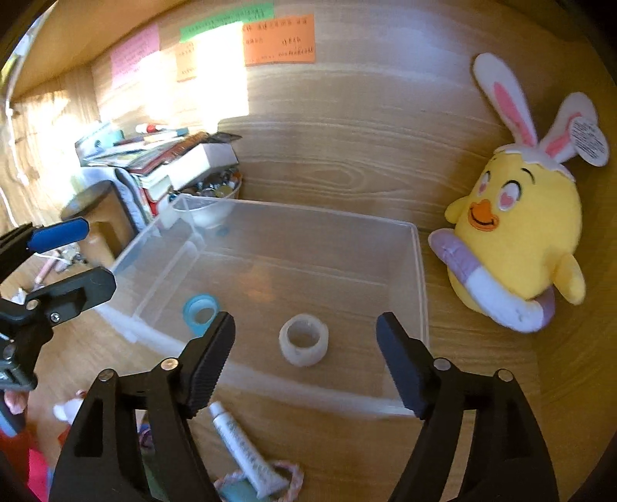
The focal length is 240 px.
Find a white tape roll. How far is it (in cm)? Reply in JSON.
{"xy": [304, 340], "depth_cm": 18.8}
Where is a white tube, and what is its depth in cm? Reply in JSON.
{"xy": [239, 448], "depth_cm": 12.1}
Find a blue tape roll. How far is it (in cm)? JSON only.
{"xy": [201, 311], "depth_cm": 21.1}
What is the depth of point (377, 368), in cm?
18.0
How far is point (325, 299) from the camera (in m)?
0.234
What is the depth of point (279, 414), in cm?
15.5
